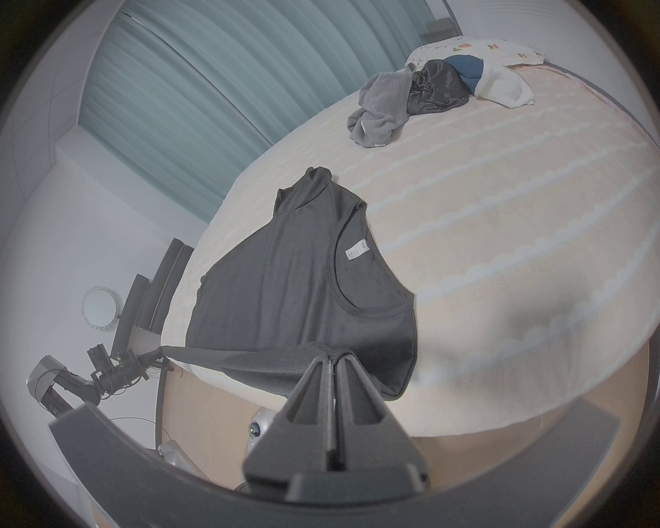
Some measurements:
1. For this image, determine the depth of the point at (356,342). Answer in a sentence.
Along the camera's viewing axis, the point at (356,342) is 183 millimeters out.
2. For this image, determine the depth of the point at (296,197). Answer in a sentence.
Along the camera's viewing axis, the point at (296,197) is 418 millimeters out.
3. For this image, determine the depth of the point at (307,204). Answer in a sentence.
Along the camera's viewing axis, the point at (307,204) is 380 millimeters out.
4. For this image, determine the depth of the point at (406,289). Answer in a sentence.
Along the camera's viewing axis, the point at (406,289) is 182 millimeters out.
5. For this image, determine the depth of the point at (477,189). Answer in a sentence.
Along the camera's viewing axis, the point at (477,189) is 180 millimeters out.
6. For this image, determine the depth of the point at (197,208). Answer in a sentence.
Along the camera's viewing axis, the point at (197,208) is 2075 millimeters out.
